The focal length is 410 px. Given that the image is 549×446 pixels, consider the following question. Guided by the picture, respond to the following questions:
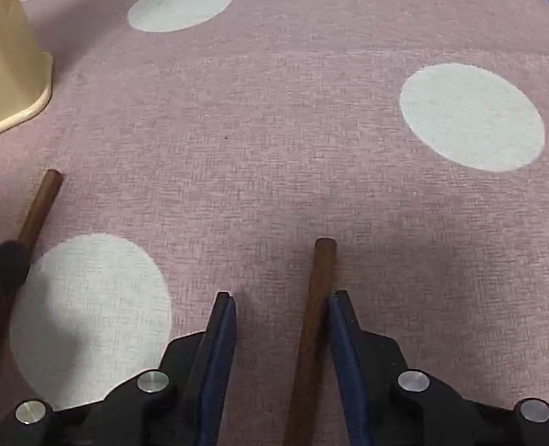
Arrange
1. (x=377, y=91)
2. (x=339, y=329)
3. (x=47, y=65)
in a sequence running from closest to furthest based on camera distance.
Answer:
(x=339, y=329) → (x=377, y=91) → (x=47, y=65)

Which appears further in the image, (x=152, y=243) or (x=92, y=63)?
(x=92, y=63)

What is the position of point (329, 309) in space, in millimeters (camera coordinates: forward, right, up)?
(116, 16, -25)

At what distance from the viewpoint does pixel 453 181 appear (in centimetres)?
14.8

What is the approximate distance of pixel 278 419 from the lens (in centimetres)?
11.3

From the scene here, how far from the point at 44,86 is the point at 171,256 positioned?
13.7 cm

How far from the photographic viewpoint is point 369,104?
0.563ft

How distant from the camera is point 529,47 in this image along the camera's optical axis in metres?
0.186

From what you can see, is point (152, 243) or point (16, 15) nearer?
point (152, 243)

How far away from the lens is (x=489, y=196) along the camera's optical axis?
5.63 inches

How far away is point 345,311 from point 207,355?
0.127ft

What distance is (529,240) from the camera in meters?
0.132

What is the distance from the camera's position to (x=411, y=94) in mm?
173

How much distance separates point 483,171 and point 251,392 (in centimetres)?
12.0

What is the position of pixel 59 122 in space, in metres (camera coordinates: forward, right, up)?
(0.186, -0.110, 0.050)

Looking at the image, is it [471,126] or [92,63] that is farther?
[92,63]

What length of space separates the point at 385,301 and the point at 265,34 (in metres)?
0.152

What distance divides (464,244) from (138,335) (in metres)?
0.117

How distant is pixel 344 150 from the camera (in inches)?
6.29

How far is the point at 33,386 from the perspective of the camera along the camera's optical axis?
0.121 metres

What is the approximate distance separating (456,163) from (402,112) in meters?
0.034

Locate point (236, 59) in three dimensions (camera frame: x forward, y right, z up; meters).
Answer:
(0.195, -0.020, 0.082)

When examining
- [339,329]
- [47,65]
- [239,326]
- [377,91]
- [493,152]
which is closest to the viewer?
[339,329]
